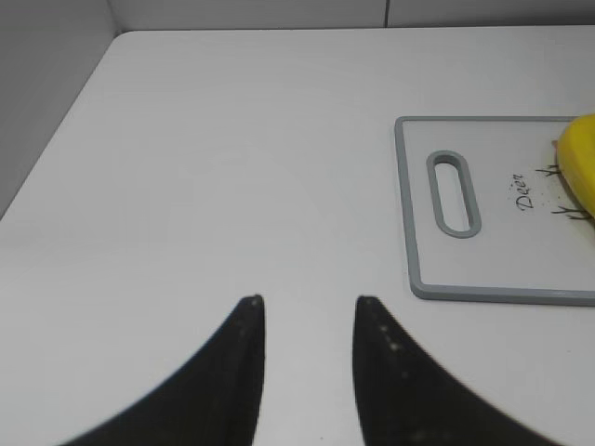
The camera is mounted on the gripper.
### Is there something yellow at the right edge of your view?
Yes, part of a yellow object is visible at the right edge.

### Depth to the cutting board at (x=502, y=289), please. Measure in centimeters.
Close to 36.4 cm.

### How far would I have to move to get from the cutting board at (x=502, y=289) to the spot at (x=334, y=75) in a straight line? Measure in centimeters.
About 33.7 cm apart.

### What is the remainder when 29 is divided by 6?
The remainder is 5

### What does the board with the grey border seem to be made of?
Plastic

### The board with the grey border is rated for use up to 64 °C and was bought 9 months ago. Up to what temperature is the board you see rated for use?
64 °C

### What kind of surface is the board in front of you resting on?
It is resting on a plain white, flat surface.

